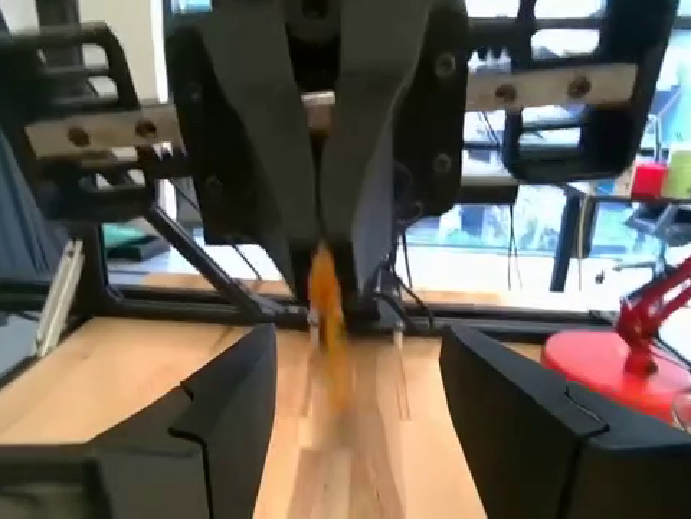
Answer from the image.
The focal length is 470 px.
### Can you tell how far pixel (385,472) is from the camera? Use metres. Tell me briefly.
About 0.384 m from the camera.

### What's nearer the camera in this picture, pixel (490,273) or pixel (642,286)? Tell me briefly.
Closer: pixel (642,286)

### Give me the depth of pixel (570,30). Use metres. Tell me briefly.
About 0.132 m from the camera.

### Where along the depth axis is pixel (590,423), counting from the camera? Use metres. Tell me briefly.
It's roughly 0.063 m from the lens.

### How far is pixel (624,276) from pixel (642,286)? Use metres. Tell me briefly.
My estimate is 3.090 m.

